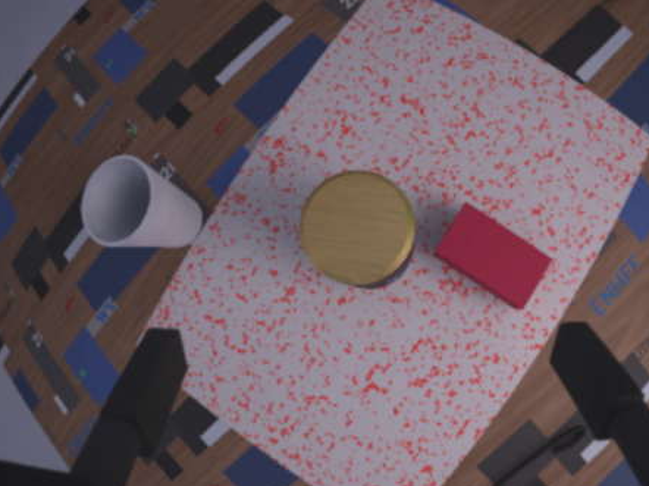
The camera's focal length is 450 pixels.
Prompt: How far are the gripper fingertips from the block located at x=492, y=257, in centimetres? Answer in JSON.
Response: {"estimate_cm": 25.9}

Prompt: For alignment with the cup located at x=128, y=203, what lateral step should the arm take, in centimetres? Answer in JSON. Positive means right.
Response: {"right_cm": -19.1}

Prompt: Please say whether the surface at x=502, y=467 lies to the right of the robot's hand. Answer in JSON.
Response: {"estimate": true}

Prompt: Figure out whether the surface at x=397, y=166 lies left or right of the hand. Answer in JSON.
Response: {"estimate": "right"}

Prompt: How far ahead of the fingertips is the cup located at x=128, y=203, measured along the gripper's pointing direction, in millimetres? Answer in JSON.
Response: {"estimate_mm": 278}

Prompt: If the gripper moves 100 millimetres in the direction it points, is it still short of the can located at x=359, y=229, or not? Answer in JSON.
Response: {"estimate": true}

